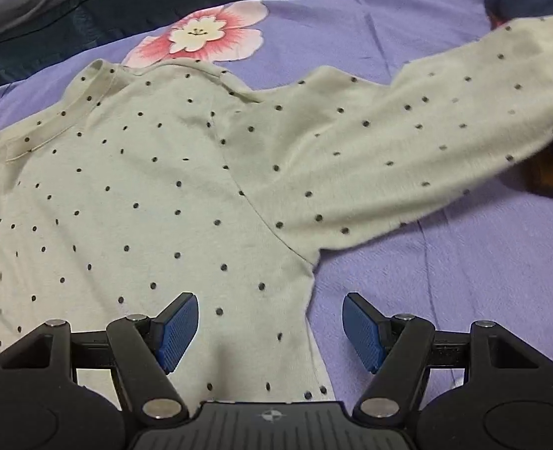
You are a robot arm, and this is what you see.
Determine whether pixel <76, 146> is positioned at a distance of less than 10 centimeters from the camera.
No

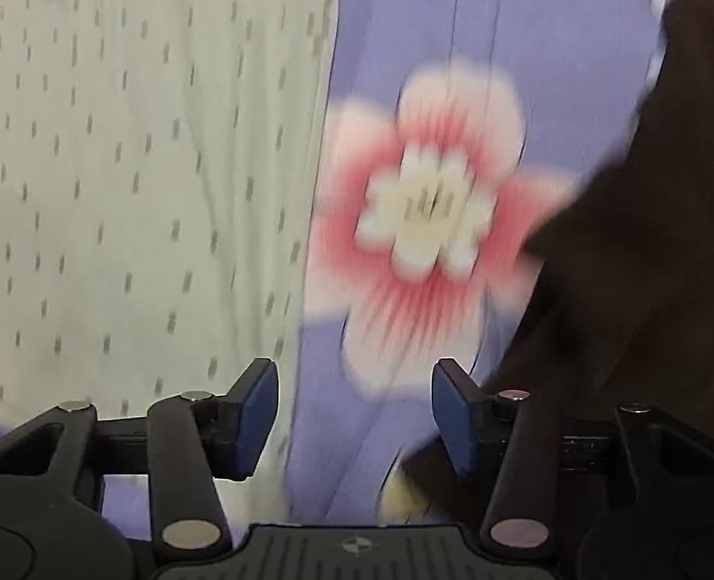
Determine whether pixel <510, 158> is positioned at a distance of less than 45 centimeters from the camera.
Yes

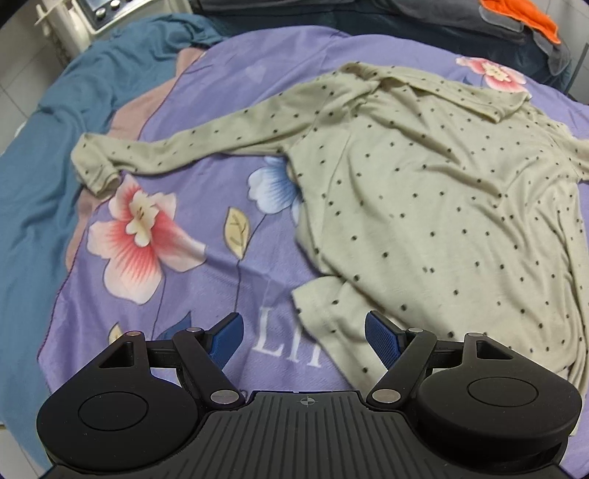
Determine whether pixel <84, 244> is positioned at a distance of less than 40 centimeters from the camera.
Yes

